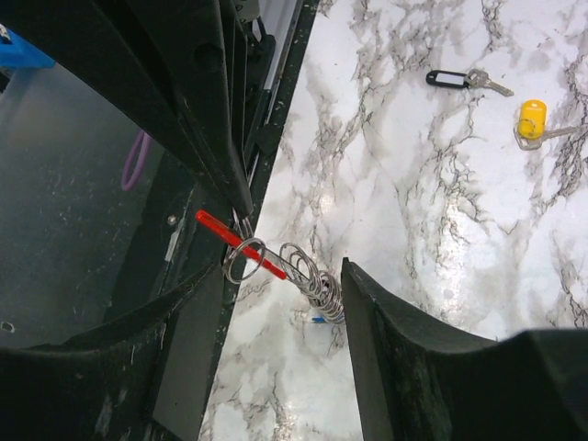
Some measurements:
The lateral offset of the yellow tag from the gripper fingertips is 25.0cm to the right.
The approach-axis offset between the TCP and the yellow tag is 23.7cm.
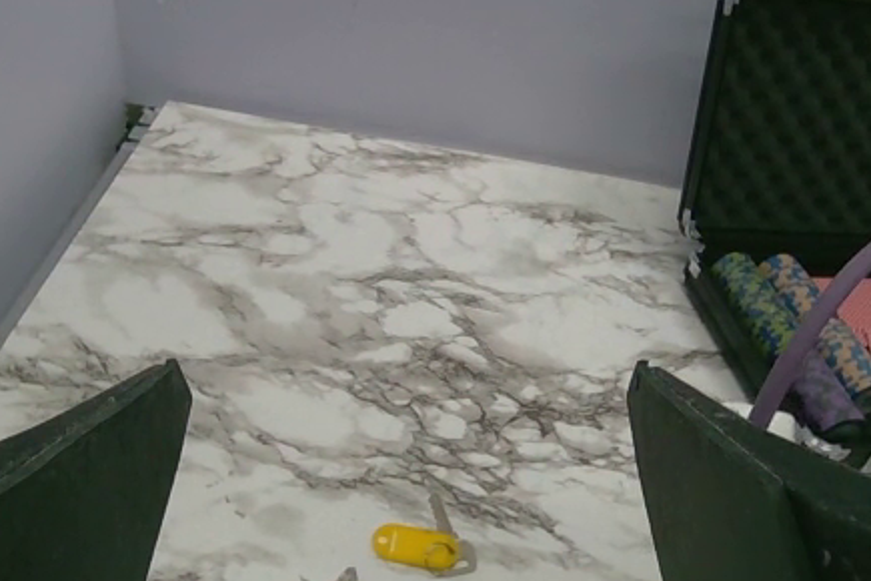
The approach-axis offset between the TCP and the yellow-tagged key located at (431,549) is 8.7cm.
